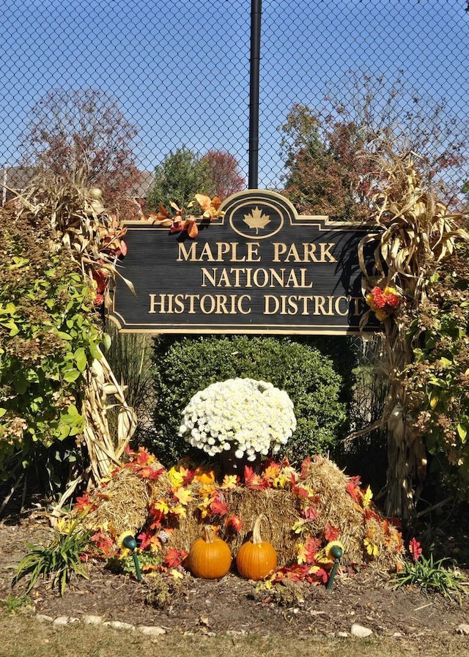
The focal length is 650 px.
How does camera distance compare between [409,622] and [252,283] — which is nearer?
[409,622]

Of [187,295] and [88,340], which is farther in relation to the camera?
[187,295]

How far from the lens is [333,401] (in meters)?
4.07

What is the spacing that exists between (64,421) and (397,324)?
1941 mm

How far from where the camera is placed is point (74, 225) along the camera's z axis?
3.98 metres

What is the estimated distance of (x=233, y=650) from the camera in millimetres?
2662

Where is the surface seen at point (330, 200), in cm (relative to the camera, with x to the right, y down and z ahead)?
(150, -202, 1017)

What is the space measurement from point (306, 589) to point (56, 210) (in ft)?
8.40

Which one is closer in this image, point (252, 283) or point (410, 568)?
point (410, 568)

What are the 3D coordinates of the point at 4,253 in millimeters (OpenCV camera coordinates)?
(-1239, -402, 3479)

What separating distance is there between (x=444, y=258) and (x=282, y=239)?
99 centimetres

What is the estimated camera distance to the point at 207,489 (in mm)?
3436

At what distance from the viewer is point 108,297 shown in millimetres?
4105

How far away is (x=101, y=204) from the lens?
403cm

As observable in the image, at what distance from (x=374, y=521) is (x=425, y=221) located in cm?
170

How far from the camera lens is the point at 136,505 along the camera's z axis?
3.52m

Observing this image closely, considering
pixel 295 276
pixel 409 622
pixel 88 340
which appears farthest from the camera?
pixel 295 276

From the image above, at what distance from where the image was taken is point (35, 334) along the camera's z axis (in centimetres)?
314

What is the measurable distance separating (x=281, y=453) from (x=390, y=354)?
35.9 inches

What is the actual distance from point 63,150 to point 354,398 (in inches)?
201

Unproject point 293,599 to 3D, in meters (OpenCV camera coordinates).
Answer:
(0.27, 1.25, 2.98)

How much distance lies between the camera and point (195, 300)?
13.5 feet

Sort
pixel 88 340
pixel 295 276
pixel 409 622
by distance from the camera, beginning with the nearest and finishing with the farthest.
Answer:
pixel 409 622 → pixel 88 340 → pixel 295 276
